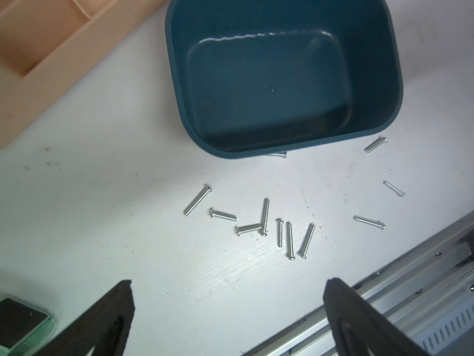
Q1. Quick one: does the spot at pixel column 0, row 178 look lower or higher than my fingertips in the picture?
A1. The spot at pixel column 0, row 178 is higher in the picture.

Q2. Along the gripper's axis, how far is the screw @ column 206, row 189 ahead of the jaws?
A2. In the gripper's forward direction, the gap from the tips to the screw @ column 206, row 189 measures 0.149 m.

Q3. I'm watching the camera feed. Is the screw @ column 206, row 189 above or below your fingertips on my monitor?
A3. The screw @ column 206, row 189 appears above the fingertips in the 2D image.

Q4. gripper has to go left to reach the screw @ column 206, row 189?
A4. yep

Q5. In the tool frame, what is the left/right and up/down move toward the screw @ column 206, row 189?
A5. The in-plane displacement from the gripper axis to the screw @ column 206, row 189 amounts to 0.031 m left and 0.037 m down.

